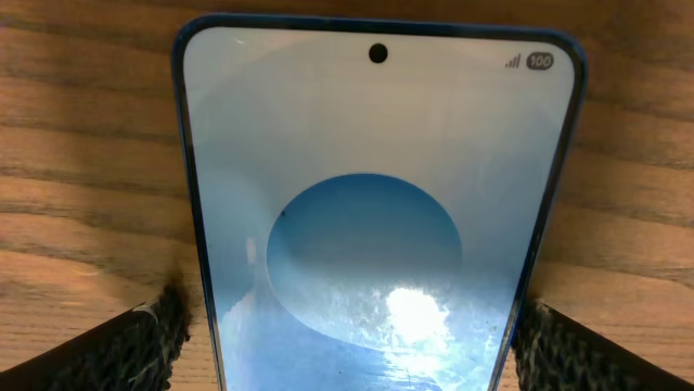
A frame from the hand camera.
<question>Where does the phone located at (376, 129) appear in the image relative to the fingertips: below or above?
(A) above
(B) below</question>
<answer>(A)</answer>
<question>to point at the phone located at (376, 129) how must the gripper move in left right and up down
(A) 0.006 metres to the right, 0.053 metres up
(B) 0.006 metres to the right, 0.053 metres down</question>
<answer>(A)</answer>
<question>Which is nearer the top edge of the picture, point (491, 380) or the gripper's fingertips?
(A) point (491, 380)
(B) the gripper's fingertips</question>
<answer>(B)</answer>
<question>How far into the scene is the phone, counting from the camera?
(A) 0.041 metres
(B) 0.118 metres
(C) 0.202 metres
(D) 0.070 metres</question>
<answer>(D)</answer>
